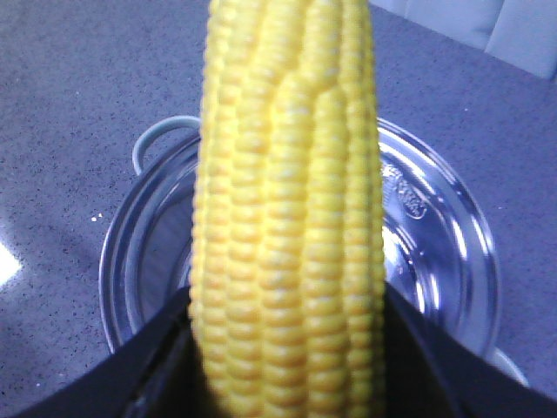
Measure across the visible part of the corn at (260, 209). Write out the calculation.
Physical size ≈ 4.1 cm
Edge pixels: (194, 209), (381, 209)
Apparent size = 381 - 194 = 187 px
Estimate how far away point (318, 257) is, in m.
0.084
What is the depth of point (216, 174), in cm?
8.7
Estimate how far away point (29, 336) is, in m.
0.377
